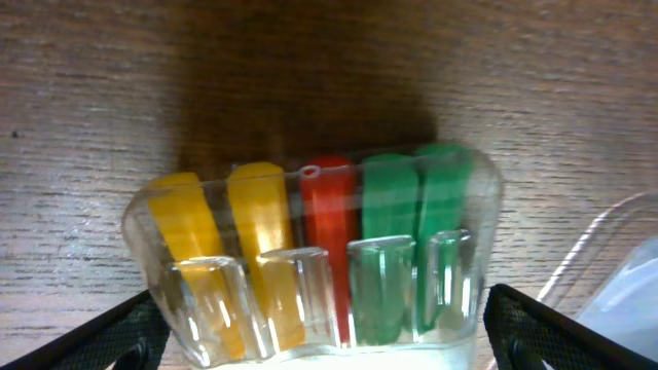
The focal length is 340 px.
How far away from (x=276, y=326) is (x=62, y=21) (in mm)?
71

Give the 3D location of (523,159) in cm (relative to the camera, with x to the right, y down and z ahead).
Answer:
(4.9, -0.7, 8.4)

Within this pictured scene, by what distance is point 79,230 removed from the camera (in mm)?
84

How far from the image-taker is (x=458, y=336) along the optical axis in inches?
2.72

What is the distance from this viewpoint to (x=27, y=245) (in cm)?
8.5

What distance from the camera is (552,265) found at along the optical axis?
0.105 m

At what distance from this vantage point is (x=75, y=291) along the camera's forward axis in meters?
0.094

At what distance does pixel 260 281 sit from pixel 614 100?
0.090 m

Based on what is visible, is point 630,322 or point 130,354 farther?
point 630,322

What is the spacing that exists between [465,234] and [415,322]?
2.0 centimetres

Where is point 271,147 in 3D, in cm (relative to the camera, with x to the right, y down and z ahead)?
(-1.3, -0.9, 7.7)

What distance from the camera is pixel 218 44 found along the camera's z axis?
0.065 m

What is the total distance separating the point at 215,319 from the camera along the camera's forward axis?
6.6cm

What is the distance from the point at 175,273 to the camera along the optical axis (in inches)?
2.50

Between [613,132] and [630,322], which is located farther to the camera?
[630,322]

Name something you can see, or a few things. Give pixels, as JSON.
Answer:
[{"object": "small clear box", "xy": [309, 247]}]

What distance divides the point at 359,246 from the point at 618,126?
0.073 meters
